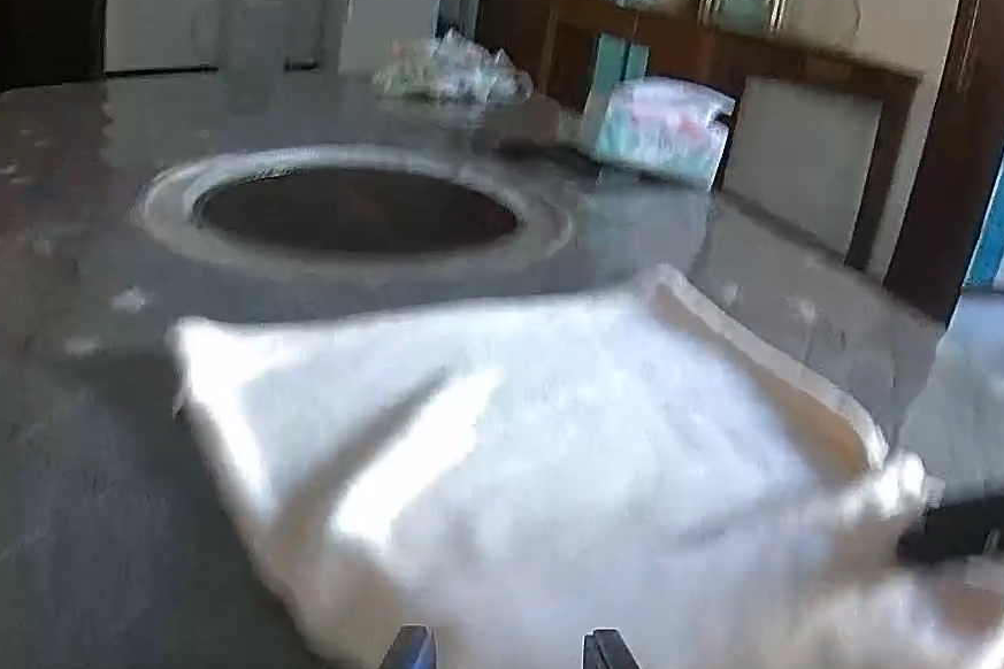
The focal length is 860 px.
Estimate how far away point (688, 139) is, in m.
0.738
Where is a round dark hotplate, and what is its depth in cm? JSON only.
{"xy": [315, 212], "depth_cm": 57.4}
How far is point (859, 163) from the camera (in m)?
2.307
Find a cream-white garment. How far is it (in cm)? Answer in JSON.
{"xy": [506, 476], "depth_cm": 31.9}
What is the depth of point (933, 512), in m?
0.283
